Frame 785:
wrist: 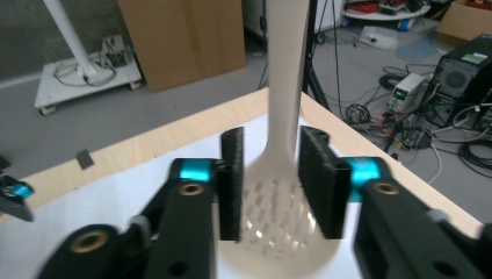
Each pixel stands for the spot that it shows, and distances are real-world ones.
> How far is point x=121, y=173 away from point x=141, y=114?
Around 1.30 meters.
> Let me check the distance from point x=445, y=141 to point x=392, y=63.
Straight line: 0.86 meters.
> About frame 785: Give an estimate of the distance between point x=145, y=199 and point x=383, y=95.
That's roughly 1.67 meters.
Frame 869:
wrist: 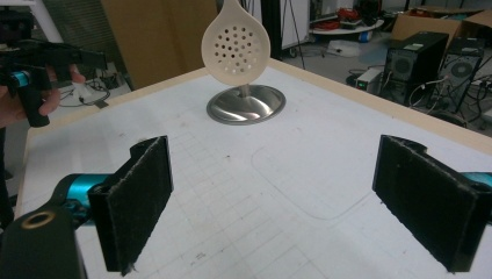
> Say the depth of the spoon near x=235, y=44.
Looks like 0.40 meters.
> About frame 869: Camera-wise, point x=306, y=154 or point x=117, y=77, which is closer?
The nearer one is point x=306, y=154.
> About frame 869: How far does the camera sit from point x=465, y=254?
Looks like 0.06 meters.
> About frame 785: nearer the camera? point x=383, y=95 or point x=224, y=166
Going with point x=224, y=166.
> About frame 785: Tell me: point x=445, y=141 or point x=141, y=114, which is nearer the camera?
Point x=445, y=141, I think.
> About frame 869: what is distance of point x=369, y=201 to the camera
Maybe 0.27 meters.
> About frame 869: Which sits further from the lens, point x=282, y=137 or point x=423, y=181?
Point x=282, y=137 lies farther out.
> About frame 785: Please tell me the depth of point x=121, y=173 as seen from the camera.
Approximately 0.40 meters.
